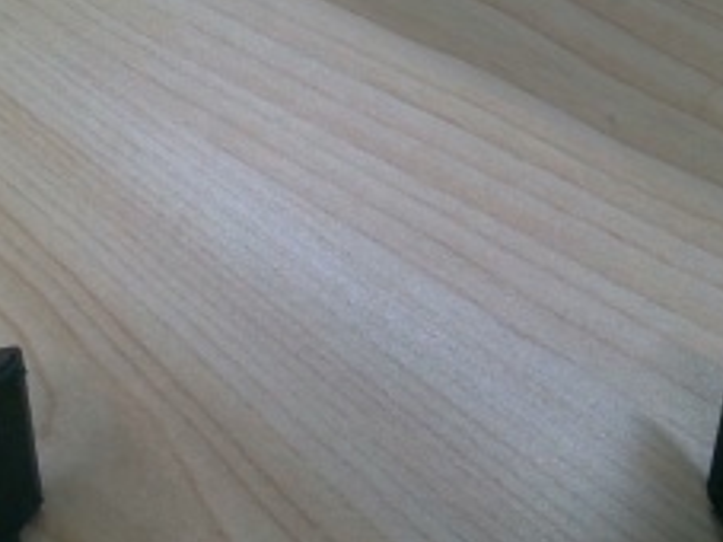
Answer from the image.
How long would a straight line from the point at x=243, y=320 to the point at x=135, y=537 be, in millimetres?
35
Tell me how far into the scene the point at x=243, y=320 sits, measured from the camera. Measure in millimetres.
107
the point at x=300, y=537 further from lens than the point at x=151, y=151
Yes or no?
No
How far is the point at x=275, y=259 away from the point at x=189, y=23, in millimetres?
58
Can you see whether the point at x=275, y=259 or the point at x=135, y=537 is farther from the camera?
point at x=275, y=259
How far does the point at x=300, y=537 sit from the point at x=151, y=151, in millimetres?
71
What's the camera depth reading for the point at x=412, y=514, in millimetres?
94
